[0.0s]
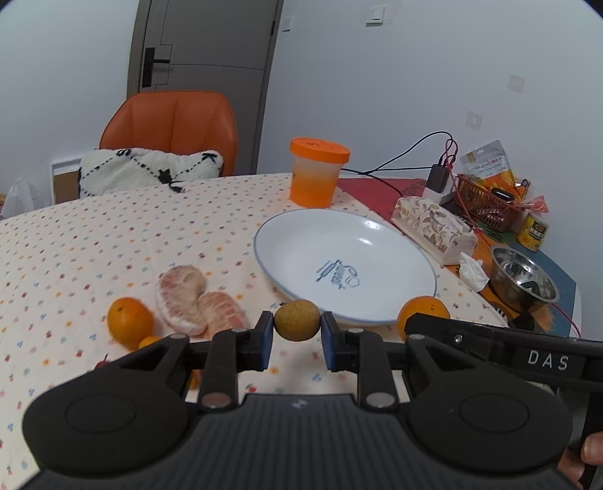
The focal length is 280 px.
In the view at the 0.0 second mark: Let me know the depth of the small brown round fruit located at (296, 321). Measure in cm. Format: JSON {"estimate_cm": 14.5}
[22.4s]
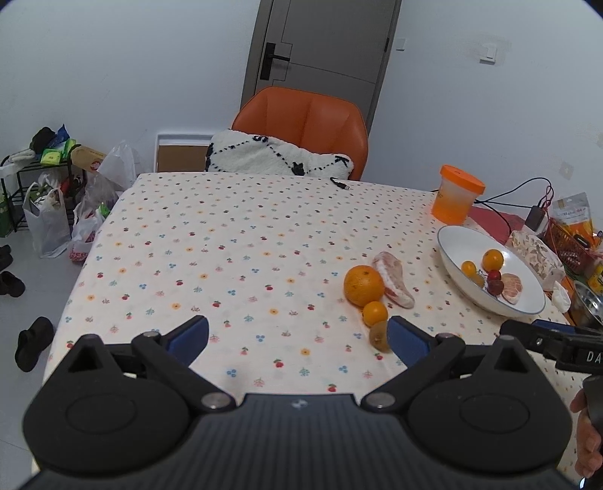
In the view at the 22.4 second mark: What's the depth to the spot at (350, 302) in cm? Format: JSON {"estimate_cm": 28.6}
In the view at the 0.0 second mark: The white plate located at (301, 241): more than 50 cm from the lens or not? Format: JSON {"estimate": false}
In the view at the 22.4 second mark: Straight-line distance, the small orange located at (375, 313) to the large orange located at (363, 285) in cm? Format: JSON {"estimate_cm": 3.1}
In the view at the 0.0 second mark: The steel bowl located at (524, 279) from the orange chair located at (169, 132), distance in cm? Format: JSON {"estimate_cm": 105.3}
